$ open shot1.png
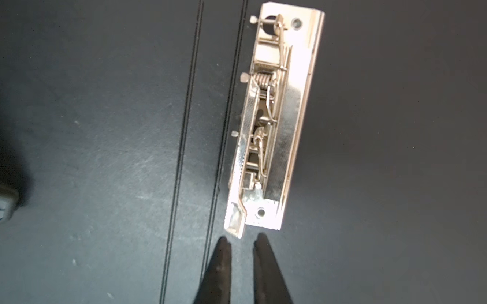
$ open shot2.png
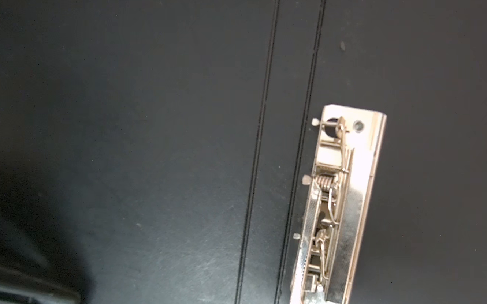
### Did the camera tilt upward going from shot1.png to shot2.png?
yes

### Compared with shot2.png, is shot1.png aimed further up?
no

